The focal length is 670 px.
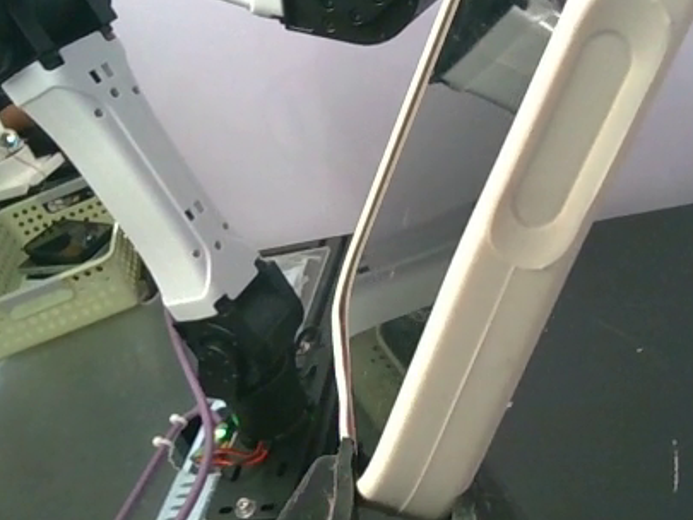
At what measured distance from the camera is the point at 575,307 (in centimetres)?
59.0

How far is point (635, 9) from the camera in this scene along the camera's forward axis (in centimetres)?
6.7

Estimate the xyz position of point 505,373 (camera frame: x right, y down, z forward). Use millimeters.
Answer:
(19, 14, 80)

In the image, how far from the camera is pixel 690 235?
24.47 inches

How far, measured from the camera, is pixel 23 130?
144.2cm

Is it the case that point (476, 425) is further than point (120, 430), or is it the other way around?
point (120, 430)

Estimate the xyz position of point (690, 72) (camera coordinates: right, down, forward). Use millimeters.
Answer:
(335, -182, 630)

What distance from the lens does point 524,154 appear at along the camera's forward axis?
2.90 inches

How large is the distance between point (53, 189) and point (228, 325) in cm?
72.7

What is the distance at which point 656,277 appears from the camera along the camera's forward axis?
588 millimetres

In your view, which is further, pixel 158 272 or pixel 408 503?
pixel 158 272

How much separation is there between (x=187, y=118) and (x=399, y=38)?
0.898ft

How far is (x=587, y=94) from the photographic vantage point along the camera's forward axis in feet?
0.233

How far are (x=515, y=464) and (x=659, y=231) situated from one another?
30.8 centimetres

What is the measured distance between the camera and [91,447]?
2.123 feet

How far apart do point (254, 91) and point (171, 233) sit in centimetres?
35.2

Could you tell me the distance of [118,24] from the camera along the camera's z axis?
754 millimetres

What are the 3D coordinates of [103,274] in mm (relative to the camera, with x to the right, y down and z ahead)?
(-289, 17, 815)

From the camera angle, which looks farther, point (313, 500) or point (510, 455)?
point (510, 455)

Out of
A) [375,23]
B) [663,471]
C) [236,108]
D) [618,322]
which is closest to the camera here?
[375,23]

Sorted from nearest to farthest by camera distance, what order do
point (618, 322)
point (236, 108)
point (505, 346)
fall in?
point (505, 346), point (618, 322), point (236, 108)

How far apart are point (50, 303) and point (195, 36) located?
362 mm

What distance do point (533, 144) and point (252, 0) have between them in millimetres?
262
